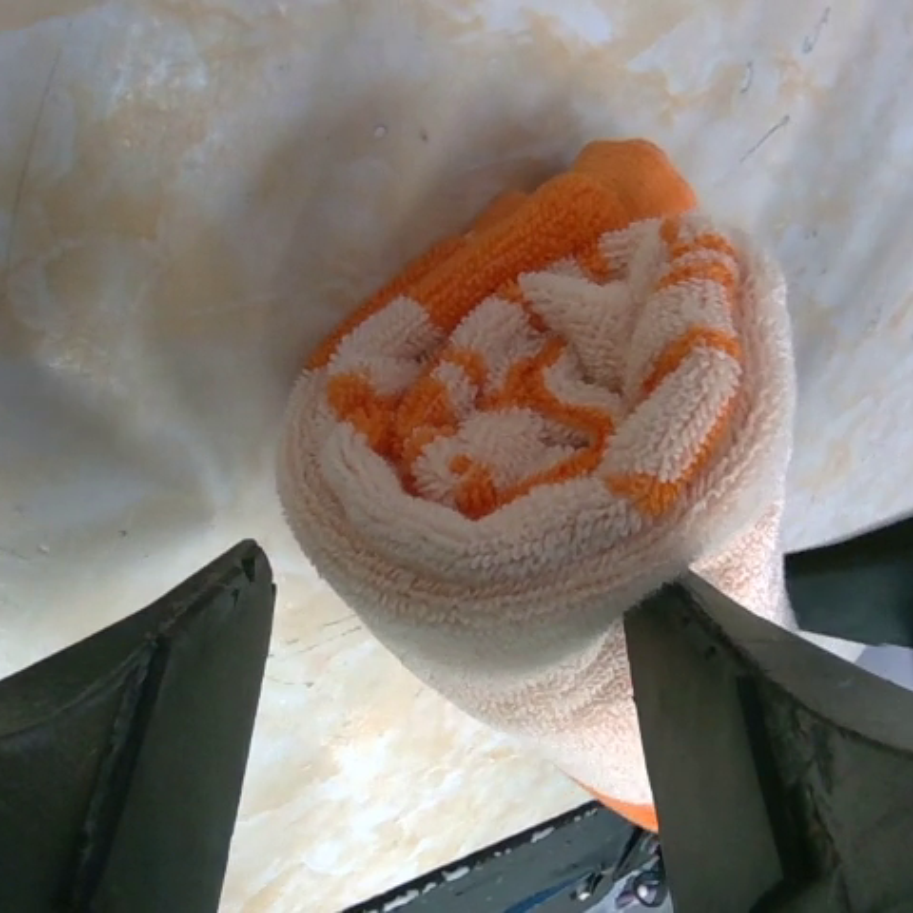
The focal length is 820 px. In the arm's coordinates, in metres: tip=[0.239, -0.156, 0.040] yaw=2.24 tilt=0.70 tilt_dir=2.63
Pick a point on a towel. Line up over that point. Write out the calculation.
Towel: at (533, 446)
Going straight down, the gripper lands at: (443, 563)
Offset right in the image ≈ 0.009 m
Offset up in the image ≈ 0.029 m
Image right, in the arm's axes = (cos(yaw), sin(yaw)) = (cos(2.24), sin(2.24)) = (-0.620, 0.784)
Image up, in the arm's axes = (-sin(yaw), cos(yaw)) = (-0.784, -0.620)
Move = offset right * image right + offset up * image up = 0.009 * (-0.620, 0.784) + 0.029 * (-0.784, -0.620) = (-0.028, -0.011) m
Goal = tip + move = (0.239, -0.156) + (-0.028, -0.011) = (0.211, -0.167) m
Distance to move = sqrt((-0.028)^2 + (-0.011)^2) = 0.030 m
Lined up to begin with (within 0.02 m)? 0.030 >= 0.02, so no
